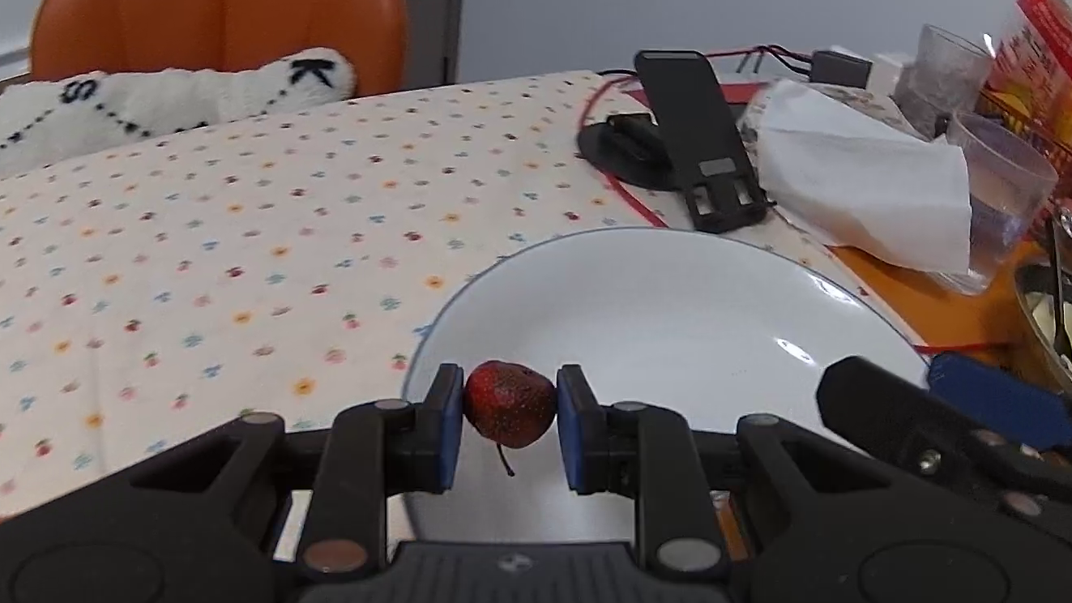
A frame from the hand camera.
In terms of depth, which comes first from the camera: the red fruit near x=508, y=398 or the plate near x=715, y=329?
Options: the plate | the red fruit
the red fruit
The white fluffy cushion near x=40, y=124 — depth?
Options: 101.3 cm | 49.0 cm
49.0 cm
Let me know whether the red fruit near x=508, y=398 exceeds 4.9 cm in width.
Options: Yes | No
No
